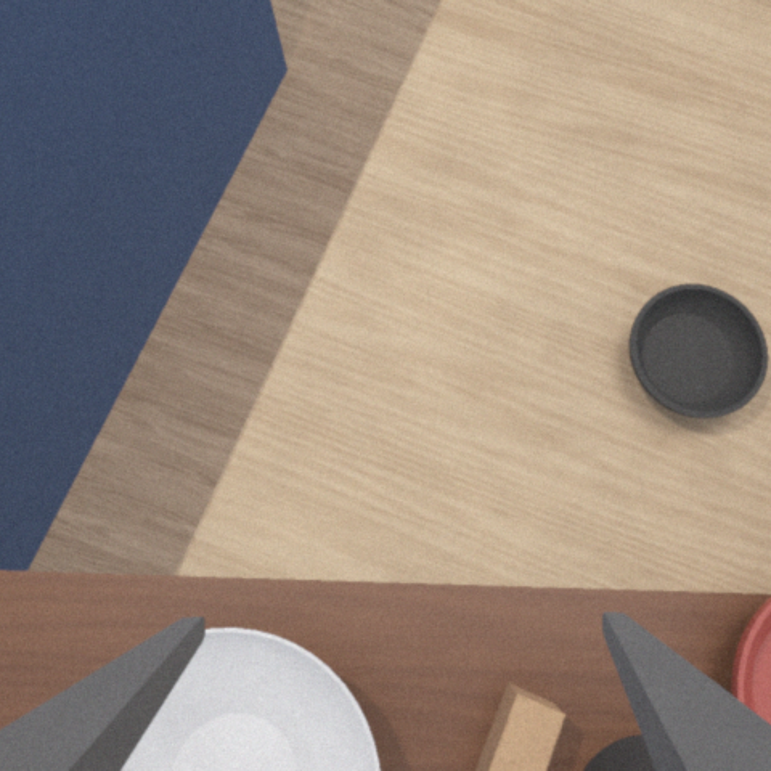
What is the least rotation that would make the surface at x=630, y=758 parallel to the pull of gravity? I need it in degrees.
1
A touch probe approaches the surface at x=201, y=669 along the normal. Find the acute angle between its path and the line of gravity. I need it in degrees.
40
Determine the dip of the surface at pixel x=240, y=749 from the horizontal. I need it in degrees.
0
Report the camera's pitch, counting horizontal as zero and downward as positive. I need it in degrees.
75
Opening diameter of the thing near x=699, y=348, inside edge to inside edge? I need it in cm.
6
